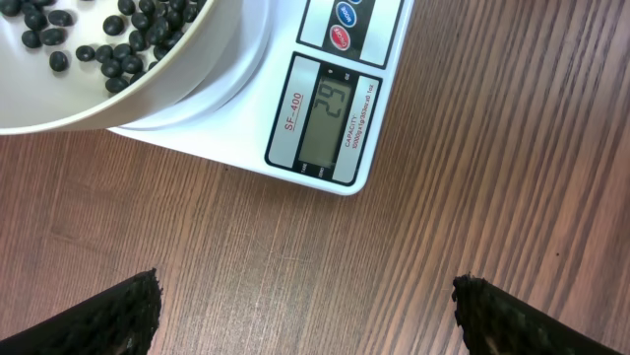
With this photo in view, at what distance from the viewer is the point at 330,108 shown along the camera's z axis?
189 millimetres

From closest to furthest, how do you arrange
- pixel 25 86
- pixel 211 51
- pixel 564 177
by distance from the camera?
pixel 211 51, pixel 25 86, pixel 564 177

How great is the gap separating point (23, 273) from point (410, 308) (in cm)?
26.0

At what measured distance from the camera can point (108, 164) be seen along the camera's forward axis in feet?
0.693

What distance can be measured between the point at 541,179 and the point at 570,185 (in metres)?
0.019

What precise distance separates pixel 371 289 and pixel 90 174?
20.2cm

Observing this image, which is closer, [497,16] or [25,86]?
[25,86]

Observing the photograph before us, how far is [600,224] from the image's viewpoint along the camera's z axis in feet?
0.666

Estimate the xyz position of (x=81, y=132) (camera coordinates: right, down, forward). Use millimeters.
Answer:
(-157, -31, 212)

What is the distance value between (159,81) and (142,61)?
7.1 cm

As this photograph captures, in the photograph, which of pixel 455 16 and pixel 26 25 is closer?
pixel 26 25

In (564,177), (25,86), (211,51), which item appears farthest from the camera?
(564,177)

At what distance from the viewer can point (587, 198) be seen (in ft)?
0.667

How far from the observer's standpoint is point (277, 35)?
18.5 cm

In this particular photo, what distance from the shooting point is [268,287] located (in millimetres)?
209

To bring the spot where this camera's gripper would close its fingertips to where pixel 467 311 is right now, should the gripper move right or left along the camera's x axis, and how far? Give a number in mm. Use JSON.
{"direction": "right", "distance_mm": 46}

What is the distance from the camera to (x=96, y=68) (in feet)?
0.552

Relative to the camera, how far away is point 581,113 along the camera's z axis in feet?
0.667

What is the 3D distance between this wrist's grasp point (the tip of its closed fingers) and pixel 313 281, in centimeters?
11.8

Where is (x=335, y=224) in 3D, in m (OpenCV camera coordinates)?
(0.012, 0.030, 0.208)

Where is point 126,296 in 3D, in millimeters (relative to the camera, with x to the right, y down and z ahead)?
(-48, 30, 80)

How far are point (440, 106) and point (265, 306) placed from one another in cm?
17.3

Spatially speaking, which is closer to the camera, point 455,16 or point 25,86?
point 25,86

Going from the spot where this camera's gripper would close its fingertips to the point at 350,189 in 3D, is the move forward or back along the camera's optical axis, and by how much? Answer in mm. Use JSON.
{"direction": "forward", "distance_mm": 95}

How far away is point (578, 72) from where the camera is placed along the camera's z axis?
0.666 ft

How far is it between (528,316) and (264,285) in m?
0.166

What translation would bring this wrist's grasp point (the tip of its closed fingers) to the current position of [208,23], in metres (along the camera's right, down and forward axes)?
(-0.037, -0.088, 0.016)
